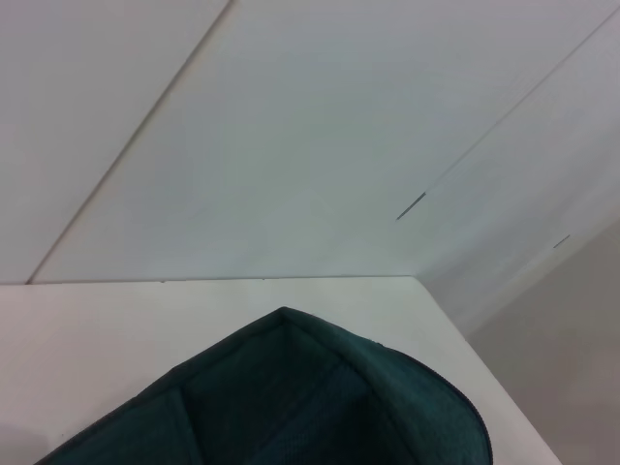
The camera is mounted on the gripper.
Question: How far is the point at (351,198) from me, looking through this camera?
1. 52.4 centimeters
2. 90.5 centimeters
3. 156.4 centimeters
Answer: 1

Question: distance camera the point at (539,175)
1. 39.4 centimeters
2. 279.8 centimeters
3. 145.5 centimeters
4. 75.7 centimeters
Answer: 4

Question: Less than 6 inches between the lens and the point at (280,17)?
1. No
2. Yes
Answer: 1

